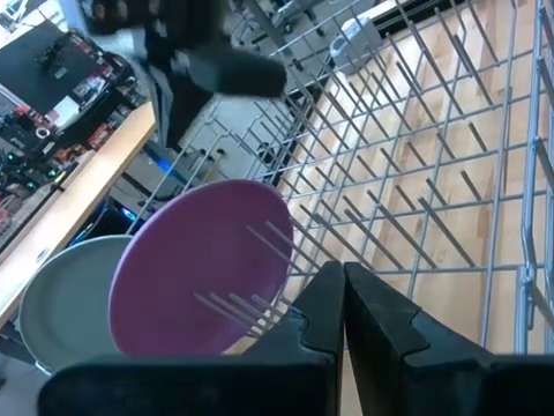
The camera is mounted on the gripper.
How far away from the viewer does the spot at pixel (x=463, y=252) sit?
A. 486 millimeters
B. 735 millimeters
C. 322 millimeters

C. 322 millimeters

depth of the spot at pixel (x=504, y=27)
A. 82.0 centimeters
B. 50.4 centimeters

B. 50.4 centimeters

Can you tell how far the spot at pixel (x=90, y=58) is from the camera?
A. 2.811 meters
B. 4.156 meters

A. 2.811 meters

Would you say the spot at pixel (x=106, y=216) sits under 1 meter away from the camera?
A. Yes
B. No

B. No

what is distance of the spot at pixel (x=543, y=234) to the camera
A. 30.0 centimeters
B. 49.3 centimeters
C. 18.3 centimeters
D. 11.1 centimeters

A. 30.0 centimeters

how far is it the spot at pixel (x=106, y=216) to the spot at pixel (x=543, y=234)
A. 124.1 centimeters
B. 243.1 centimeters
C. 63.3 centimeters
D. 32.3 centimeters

B. 243.1 centimeters

